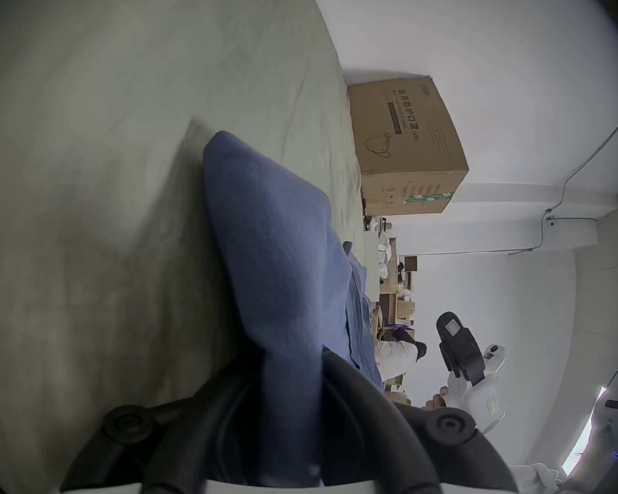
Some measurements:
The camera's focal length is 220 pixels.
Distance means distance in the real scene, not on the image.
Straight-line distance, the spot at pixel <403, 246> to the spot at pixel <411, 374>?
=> Around 1.92 meters
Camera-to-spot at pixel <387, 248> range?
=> Around 1.30 meters
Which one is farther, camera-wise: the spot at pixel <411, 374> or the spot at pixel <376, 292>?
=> The spot at pixel <411, 374>
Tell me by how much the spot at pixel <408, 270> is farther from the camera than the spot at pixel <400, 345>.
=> Around 1.02 meters
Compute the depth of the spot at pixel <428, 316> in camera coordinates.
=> Around 2.78 meters
